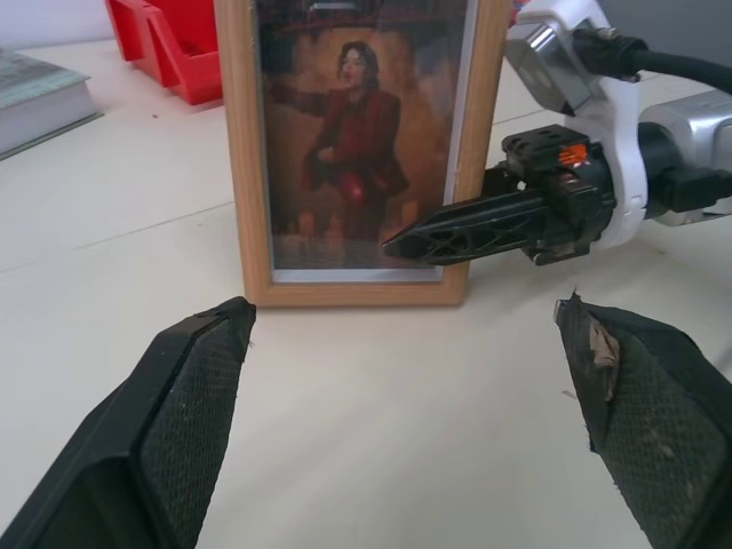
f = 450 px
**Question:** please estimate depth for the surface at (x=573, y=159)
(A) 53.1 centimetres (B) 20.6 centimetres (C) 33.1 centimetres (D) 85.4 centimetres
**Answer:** B

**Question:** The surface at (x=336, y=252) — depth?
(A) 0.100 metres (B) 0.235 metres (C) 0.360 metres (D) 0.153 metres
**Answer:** B

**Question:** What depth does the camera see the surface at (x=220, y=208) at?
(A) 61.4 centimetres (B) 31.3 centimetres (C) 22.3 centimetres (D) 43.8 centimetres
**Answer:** B

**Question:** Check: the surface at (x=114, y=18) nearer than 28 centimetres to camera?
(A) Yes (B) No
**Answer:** B

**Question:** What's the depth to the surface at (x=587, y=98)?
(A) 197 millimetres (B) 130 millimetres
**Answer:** A

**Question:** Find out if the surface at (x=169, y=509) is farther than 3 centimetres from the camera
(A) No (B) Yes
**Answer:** B

